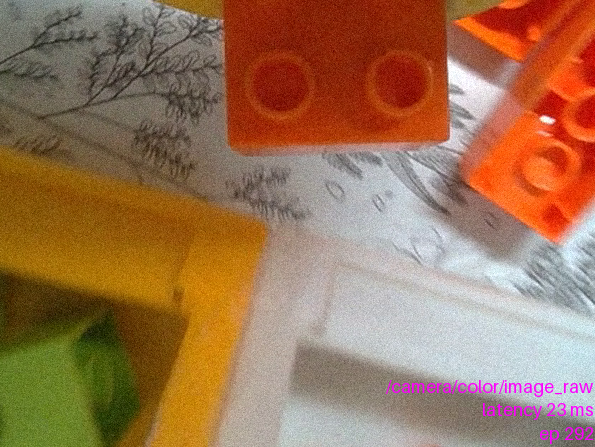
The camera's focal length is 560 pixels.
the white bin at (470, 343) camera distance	0.125 metres
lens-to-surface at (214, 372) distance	0.102 metres
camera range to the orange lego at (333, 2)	0.073 metres
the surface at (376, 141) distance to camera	0.074 metres
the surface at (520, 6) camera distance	0.139 metres
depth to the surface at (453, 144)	0.159 metres
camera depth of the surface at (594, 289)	0.166 metres
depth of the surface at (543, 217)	0.146 metres
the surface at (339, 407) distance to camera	0.166 metres
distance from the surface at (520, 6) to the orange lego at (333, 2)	0.090 metres
